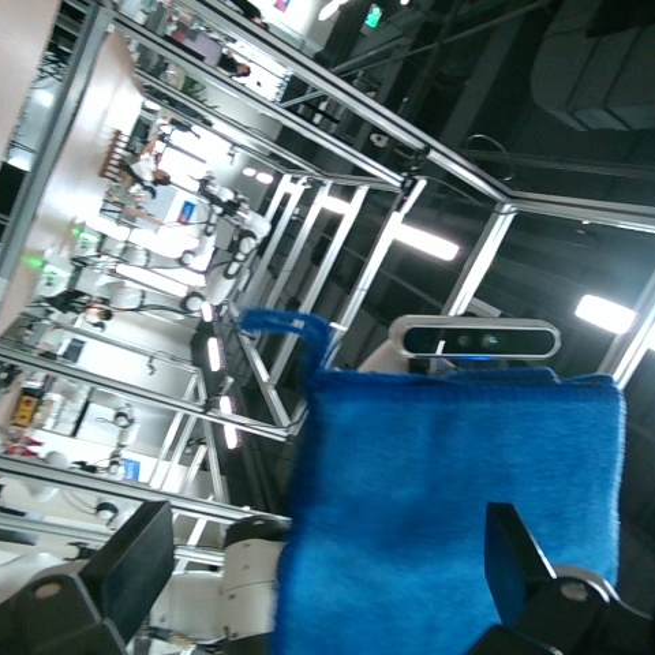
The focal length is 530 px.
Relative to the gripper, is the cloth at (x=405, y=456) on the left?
no
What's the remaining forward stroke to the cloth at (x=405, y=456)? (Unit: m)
Approximately 0.051 metres.
